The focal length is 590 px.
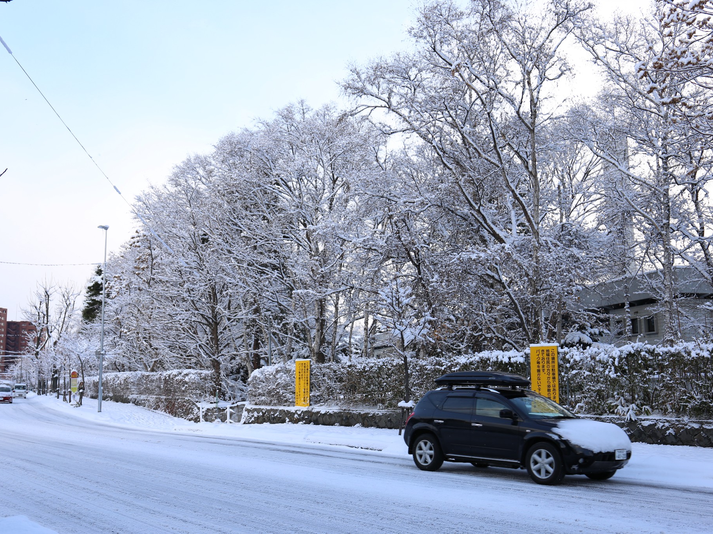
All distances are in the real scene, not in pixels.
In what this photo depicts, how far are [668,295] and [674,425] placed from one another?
370 inches

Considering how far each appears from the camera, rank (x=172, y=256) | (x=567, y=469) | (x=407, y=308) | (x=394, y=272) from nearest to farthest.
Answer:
(x=567, y=469), (x=407, y=308), (x=394, y=272), (x=172, y=256)

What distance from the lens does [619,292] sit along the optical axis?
109 ft

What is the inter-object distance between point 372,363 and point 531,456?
35.8 ft

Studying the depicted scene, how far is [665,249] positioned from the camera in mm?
20294

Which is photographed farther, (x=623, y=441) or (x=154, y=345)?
(x=154, y=345)

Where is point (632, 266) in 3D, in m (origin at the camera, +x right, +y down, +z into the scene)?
(13.12, -0.02, 27.93)

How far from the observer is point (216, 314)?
31.9 m

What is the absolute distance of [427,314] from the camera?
753 inches

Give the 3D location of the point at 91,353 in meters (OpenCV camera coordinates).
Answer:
(-23.22, 7.62, 51.25)

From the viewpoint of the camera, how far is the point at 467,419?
1063 centimetres

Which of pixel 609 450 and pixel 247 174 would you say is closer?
pixel 609 450

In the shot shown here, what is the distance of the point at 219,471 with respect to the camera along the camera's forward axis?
10.8 metres

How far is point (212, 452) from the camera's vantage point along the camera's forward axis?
14.2 m

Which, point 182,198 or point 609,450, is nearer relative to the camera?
point 609,450

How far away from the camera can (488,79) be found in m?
20.5

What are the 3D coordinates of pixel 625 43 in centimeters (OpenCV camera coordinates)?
(916, -762, 1994)

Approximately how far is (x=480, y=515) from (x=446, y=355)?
12075 mm

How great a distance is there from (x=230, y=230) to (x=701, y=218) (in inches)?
815

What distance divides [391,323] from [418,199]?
15.0 ft

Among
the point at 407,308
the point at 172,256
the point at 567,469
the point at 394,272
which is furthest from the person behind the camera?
the point at 172,256

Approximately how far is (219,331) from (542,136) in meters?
20.5

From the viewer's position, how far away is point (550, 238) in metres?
21.2
